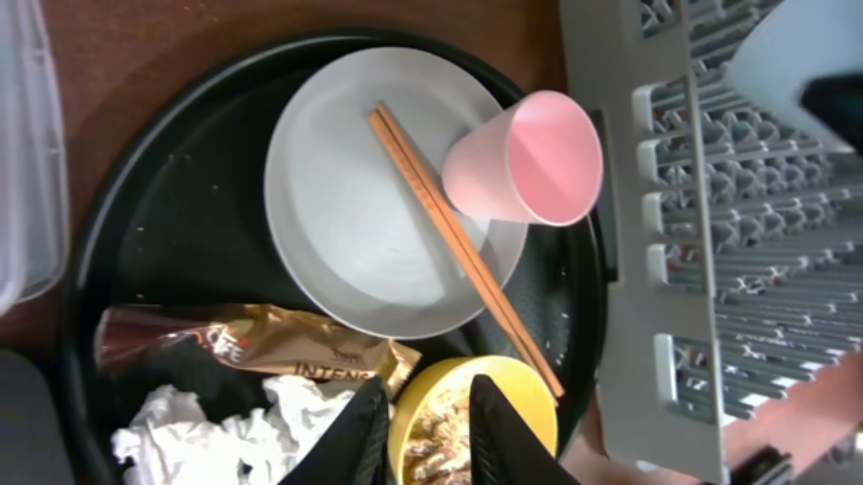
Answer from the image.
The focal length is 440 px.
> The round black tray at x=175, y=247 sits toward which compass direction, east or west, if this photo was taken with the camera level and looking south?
East.
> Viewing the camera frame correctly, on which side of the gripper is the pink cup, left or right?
Right.
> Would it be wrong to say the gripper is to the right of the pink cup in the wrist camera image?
Yes.
